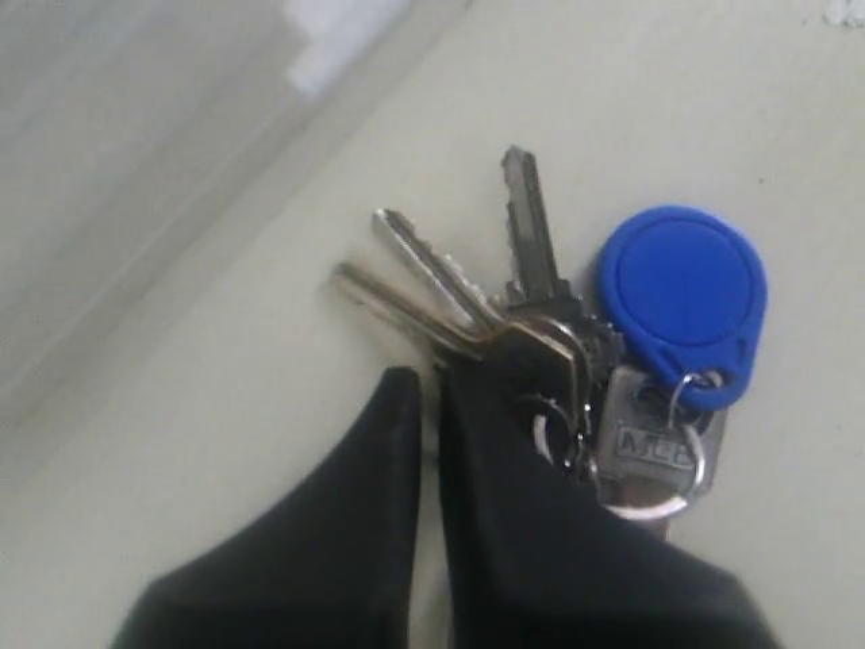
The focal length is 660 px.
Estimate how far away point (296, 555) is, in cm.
6.7
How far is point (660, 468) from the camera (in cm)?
11.7
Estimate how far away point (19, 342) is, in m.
0.129
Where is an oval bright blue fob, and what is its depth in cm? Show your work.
Pixel: (683, 296)
Edge pixels: (630, 219), (750, 372)
Apparent size = √((750 − 630)² + (372 − 219)²) = 194 px
True size ≈ 3.4 cm
Depth = focal length × true size / apparent size = 660 × 3.4 / 194 = 11.6 cm
